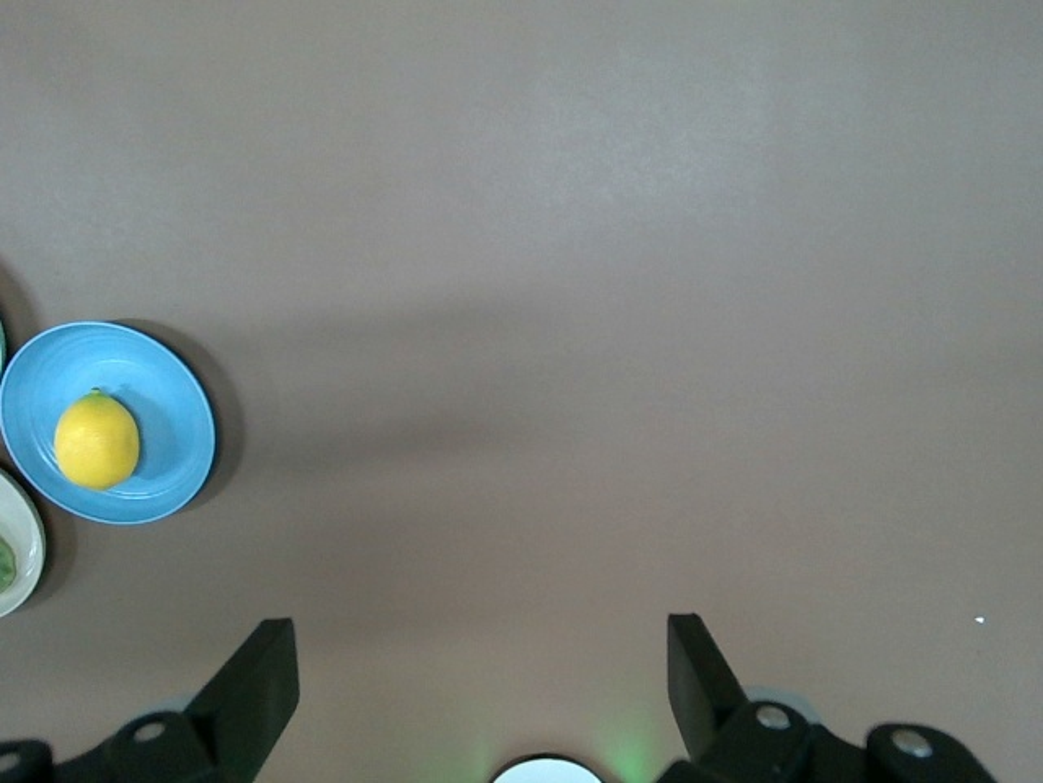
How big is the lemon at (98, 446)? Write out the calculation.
Physical size ≈ 7.4 cm
Edge pixels: (65, 413), (127, 475)
Size in pixels = sqrt((127 - 65)^2 + (475 - 413)^2) = 88 px
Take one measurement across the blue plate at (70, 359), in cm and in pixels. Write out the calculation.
Physical size ≈ 19.8 cm
Edge pixels: (28, 344), (186, 502)
Size in pixels = sqrt((186 - 28)^2 + (502 - 344)^2) = 223 px
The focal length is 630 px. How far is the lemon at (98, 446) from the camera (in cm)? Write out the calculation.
Depth = focal length * physical size / size in pixels = 630 * 7.4 / 88 = 53.0 cm
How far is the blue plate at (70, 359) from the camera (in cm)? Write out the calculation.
Depth = focal length * physical size / size in pixels = 630 * 19.8 / 223 = 55.9 cm
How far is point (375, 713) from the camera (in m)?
0.691
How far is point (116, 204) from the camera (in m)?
0.557
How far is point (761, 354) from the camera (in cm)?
58.9
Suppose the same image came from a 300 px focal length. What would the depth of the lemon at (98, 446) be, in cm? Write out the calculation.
Depth = focal length * physical size / size in pixels = 300 * 7.4 / 88 = 25.2 cm
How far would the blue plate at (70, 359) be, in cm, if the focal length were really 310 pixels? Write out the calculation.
Depth = focal length * physical size / size in pixels = 310 * 19.8 / 223 = 27.5 cm
